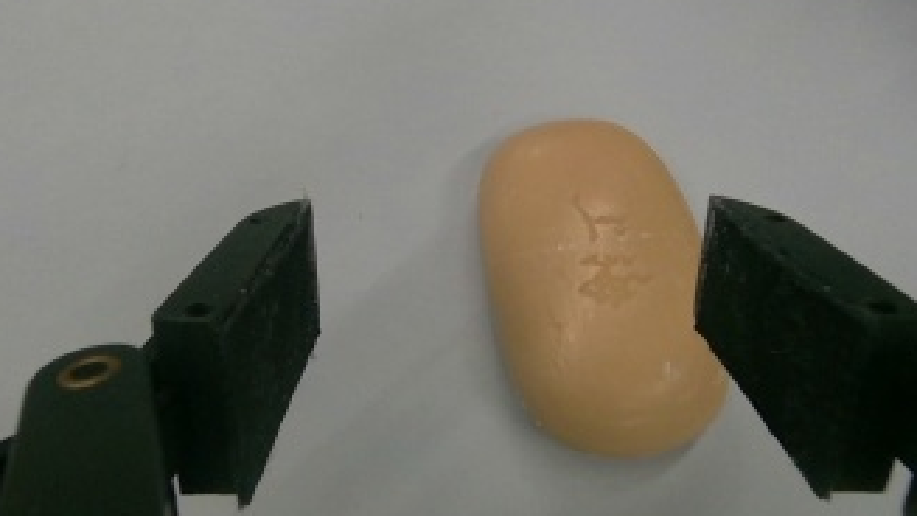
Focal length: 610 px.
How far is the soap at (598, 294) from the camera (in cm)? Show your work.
True size ≈ 8.9 cm
Edge pixels: (567, 121), (628, 455)
Size in the image = √((628 − 567)² + (455 − 121)²) = 340 px
Distance from the camera = focal length × true size / size in the image = 610 × 8.9 / 340 = 16.0 cm
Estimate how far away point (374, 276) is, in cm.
17.8
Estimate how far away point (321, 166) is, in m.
0.195
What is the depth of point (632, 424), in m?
0.138
